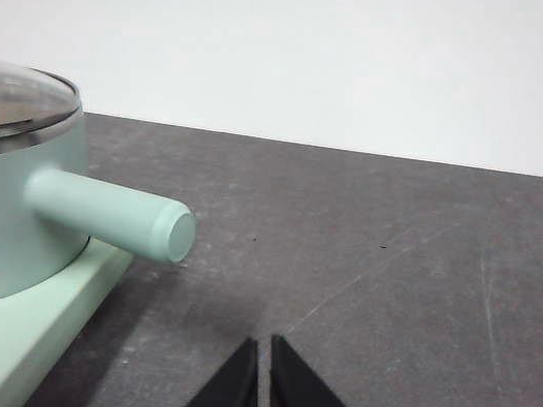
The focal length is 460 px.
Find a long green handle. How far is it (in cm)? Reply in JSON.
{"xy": [110, 214], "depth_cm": 22.3}
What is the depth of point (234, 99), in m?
0.711
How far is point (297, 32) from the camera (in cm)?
65.4
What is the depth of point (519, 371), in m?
0.326
